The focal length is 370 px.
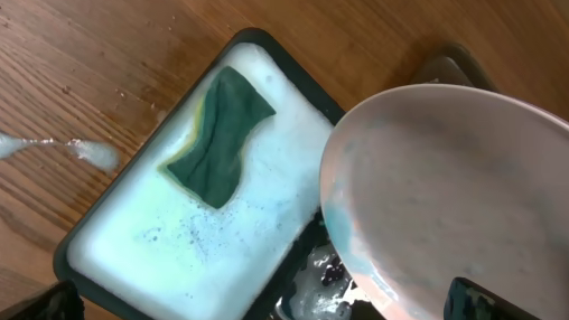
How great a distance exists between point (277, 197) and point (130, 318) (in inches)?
6.93

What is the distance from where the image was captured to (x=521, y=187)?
0.17 metres

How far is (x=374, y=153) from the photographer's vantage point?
0.729 feet

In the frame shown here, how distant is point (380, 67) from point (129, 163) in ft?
0.97

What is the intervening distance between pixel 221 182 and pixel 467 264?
0.21 m

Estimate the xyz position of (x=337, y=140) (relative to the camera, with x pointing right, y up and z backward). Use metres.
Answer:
(0.033, 0.012, -0.230)

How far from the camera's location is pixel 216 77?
337mm

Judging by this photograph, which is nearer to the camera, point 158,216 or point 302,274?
point 158,216

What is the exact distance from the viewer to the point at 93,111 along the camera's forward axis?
0.31 meters

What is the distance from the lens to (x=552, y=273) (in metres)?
0.18

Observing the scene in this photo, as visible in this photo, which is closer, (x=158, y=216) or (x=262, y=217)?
(x=158, y=216)

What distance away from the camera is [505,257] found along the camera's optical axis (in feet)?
0.64

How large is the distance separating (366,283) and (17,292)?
0.28 metres

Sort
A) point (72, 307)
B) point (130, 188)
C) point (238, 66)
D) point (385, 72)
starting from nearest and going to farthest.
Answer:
point (72, 307) < point (130, 188) < point (238, 66) < point (385, 72)

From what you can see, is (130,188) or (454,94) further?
(130,188)

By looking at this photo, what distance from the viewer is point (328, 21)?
402 millimetres

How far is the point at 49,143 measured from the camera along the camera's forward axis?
29.2 cm

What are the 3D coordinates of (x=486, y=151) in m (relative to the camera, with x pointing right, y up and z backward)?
(0.093, 0.004, -0.172)

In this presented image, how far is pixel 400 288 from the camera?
266mm

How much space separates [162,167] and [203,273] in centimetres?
10.8

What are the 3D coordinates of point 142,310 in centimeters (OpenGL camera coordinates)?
(-12.8, -13.7, -31.8)

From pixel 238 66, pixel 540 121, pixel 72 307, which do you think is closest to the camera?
pixel 72 307

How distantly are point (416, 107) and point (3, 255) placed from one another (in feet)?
1.06
